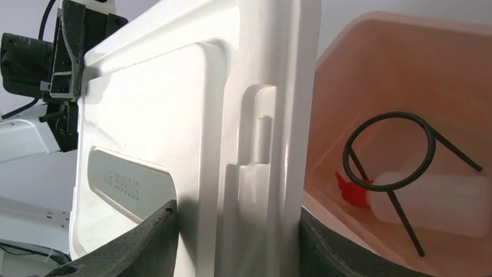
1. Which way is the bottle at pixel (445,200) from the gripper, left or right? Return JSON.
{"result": "right"}
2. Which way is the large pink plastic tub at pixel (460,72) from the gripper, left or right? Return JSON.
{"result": "right"}
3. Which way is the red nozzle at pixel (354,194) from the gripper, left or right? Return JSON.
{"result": "right"}
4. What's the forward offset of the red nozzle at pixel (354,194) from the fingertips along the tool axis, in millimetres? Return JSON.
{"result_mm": 147}
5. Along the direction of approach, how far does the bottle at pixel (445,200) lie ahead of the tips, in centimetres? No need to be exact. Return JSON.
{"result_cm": 11}
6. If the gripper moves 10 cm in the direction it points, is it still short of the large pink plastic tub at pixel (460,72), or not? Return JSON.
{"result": true}
